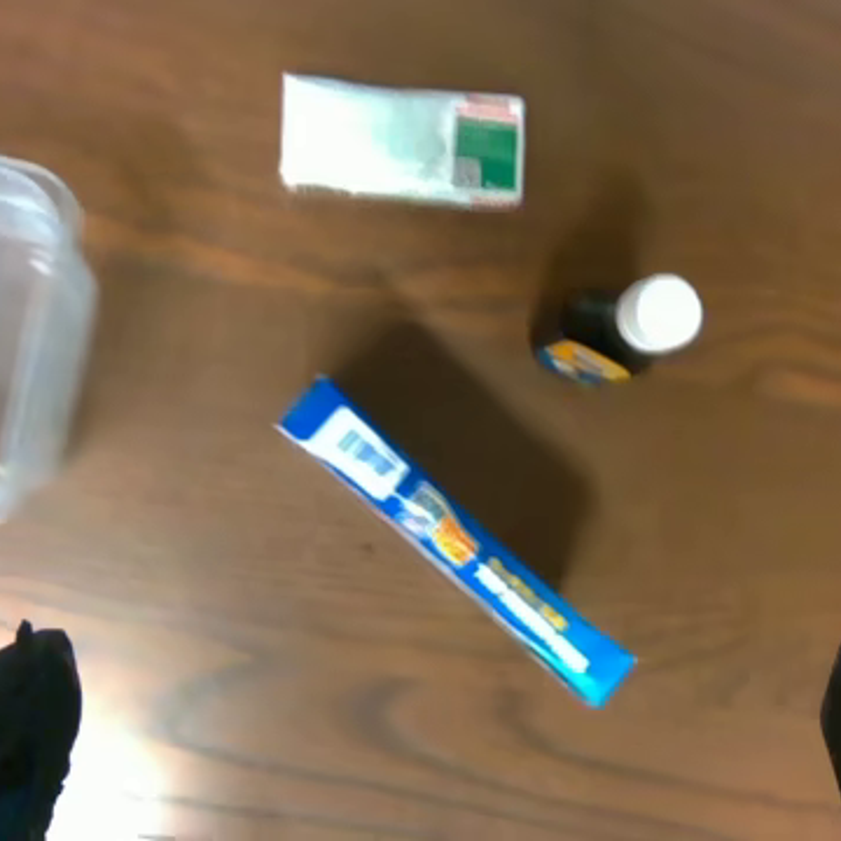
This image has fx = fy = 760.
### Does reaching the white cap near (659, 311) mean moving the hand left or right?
It's right for the white cap near (659, 311).

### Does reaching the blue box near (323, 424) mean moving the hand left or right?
It's left for the blue box near (323, 424).

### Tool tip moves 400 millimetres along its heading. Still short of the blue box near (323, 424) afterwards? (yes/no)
no

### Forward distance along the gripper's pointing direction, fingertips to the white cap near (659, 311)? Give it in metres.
Still 0.227 metres.

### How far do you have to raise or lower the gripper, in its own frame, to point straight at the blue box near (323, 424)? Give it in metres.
It's 0.049 metres down in the gripper's frame.

